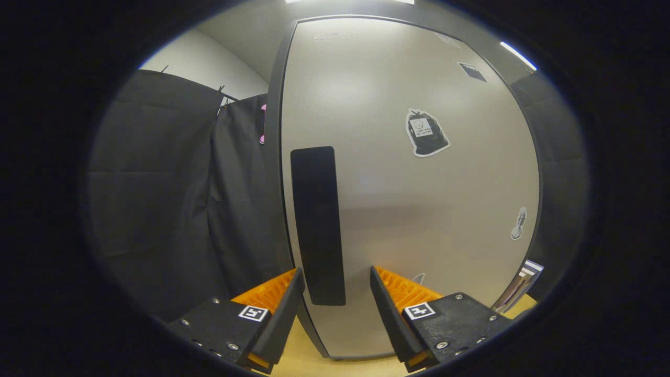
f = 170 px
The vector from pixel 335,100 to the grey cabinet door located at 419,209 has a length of 0.138 m.
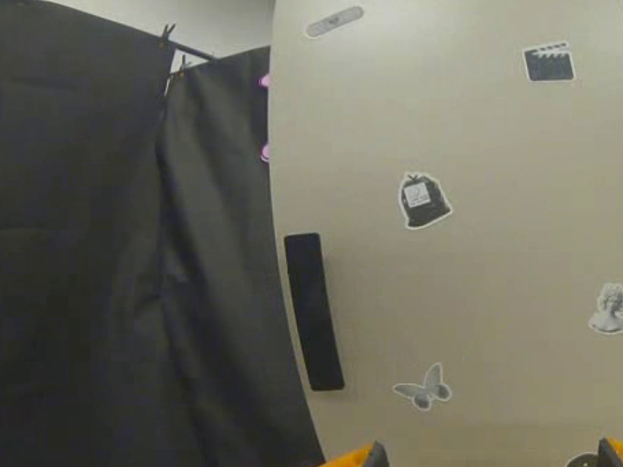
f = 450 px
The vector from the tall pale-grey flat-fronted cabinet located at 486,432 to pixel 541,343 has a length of 0.098 m.
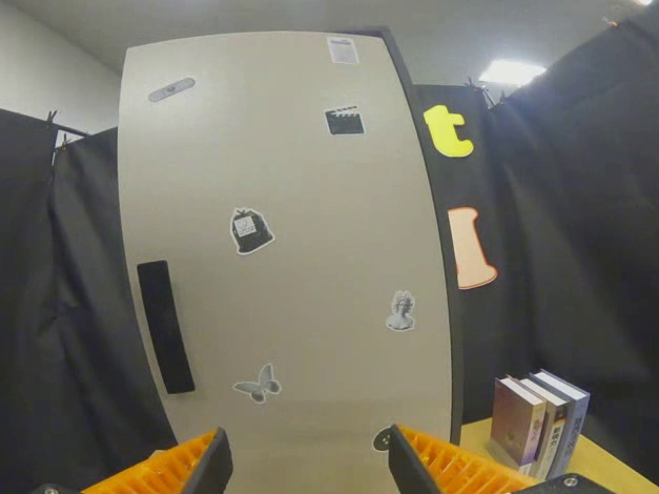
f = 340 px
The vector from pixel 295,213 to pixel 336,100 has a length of 0.155 m.
